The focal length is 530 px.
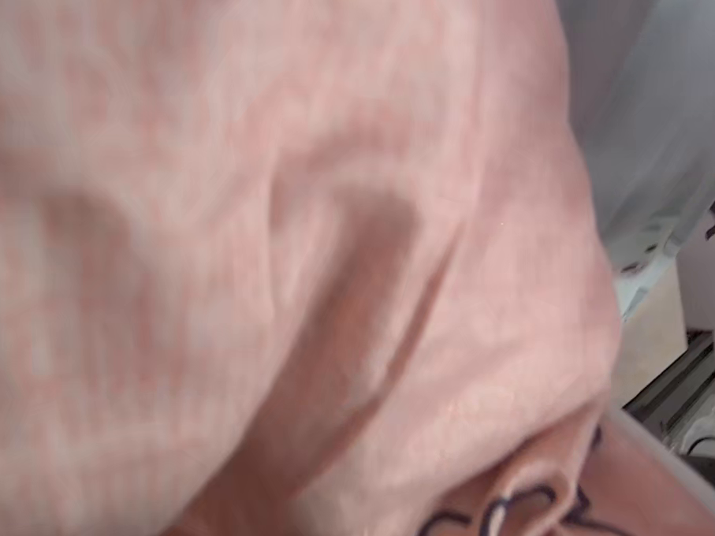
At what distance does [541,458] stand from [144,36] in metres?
0.104

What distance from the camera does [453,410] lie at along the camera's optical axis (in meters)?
0.096

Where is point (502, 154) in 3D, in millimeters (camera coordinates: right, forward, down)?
(21, 81, -15)

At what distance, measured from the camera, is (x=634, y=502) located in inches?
4.22

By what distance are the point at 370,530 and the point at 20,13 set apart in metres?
0.089

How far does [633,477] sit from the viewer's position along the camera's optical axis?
4.34 inches

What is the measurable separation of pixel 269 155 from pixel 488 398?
0.065 m

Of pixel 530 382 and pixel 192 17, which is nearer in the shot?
pixel 192 17

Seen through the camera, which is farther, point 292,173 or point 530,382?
point 530,382

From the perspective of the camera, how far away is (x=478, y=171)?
0.077 metres

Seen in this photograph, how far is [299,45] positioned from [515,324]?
2.52 inches

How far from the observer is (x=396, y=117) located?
0.064 m

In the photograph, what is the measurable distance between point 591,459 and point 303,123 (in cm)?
9.7

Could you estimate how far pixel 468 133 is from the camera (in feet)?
0.233

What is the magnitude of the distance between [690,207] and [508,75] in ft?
0.655

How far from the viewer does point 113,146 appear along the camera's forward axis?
47 mm

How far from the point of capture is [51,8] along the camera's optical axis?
4.5 centimetres

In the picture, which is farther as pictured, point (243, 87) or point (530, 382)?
point (530, 382)

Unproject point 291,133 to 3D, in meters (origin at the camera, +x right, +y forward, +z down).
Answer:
(-0.007, 0.058, -0.013)

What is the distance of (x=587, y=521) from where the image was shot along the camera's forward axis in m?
0.107

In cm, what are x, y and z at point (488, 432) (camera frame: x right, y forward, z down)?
(2.5, 10.3, 3.0)
